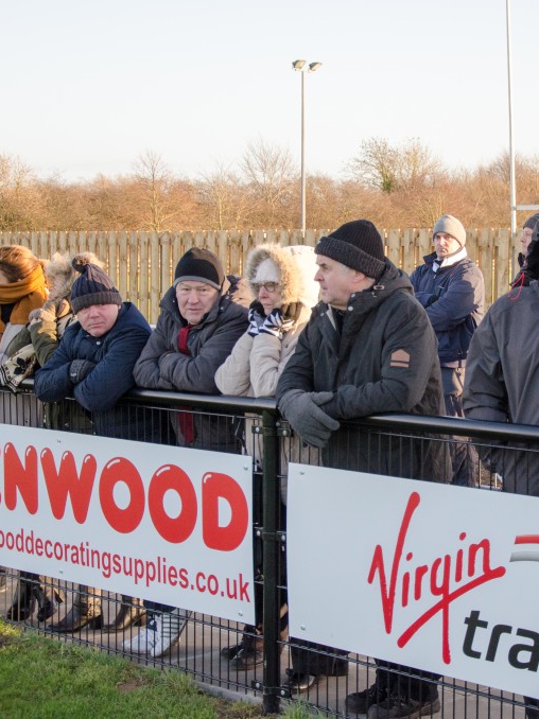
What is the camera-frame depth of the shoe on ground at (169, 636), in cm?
489.5
